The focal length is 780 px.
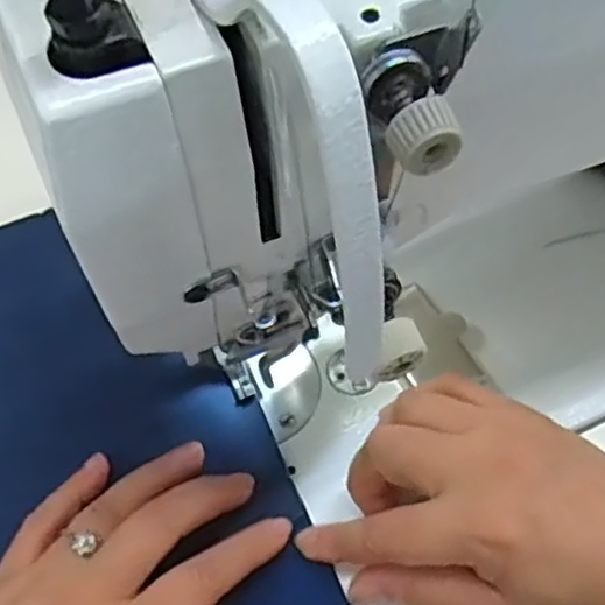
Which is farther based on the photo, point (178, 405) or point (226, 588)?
point (178, 405)

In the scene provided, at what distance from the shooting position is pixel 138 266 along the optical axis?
0.20m

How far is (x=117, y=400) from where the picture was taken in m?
0.36

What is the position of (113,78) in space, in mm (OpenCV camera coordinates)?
(-37, -44, 162)

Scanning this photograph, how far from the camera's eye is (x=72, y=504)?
31.9 centimetres

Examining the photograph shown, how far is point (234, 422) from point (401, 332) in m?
0.14

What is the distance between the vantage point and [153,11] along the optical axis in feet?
0.56

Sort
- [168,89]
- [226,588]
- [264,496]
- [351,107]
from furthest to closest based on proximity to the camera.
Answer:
[264,496] > [226,588] > [168,89] > [351,107]

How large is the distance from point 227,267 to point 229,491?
137 mm

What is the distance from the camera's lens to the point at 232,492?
1.049 ft

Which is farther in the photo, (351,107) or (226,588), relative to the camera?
(226,588)

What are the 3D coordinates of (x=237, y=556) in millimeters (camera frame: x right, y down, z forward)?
(-26, 100, 298)

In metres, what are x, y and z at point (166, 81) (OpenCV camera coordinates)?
(-0.027, -0.045, 0.165)

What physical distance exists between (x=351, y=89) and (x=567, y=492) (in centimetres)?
19.4

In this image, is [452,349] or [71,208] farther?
[452,349]

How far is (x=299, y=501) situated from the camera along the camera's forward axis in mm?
335

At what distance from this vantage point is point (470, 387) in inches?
12.28

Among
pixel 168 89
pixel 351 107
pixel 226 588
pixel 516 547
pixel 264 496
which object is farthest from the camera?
pixel 264 496

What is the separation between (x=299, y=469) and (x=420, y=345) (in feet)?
0.44

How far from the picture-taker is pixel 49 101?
0.526ft

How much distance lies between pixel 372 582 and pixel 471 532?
0.06 metres

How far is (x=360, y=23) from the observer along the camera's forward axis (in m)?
0.17

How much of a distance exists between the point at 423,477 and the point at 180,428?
0.12 m
